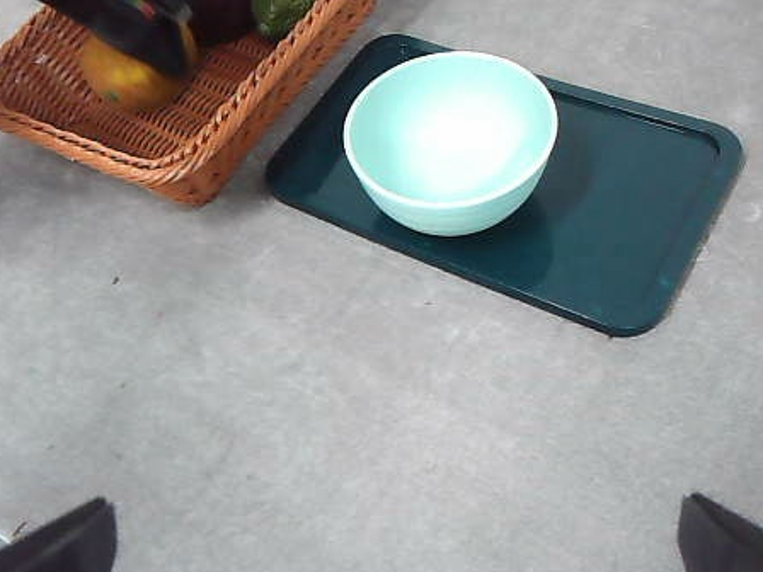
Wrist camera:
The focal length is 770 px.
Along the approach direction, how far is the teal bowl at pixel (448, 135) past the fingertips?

15.4 in.

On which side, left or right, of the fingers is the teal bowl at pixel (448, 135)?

Right.

